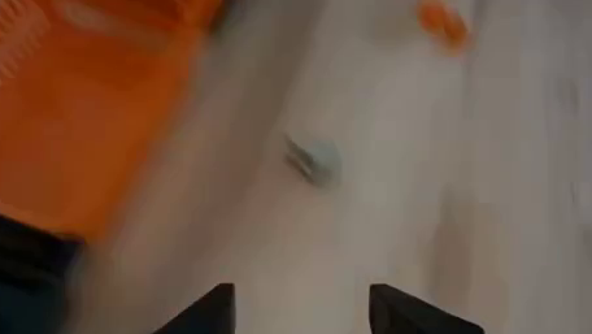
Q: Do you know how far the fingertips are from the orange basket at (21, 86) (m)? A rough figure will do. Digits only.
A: 0.22
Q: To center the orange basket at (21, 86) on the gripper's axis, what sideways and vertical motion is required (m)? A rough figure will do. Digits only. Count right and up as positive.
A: -0.15, 0.05
